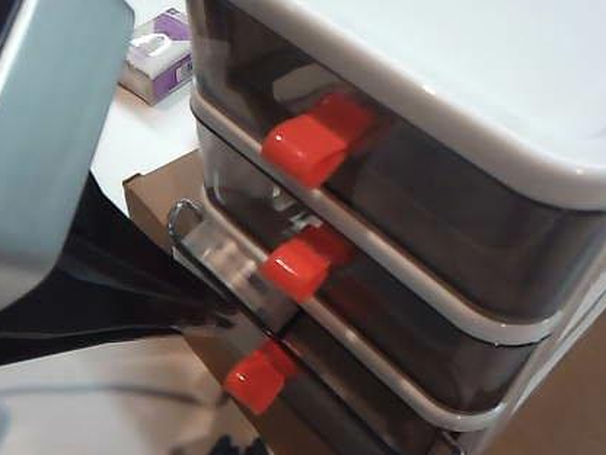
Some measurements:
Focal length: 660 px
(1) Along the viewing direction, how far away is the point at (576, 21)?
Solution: 14.5 centimeters
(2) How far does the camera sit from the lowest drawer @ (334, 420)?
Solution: 22.1 centimeters
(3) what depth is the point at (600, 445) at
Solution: 24.4 centimeters
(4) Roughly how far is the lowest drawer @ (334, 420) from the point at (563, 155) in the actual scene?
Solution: 13.3 centimeters
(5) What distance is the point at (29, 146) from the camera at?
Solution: 11.9 centimeters
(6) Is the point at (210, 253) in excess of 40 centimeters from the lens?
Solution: no
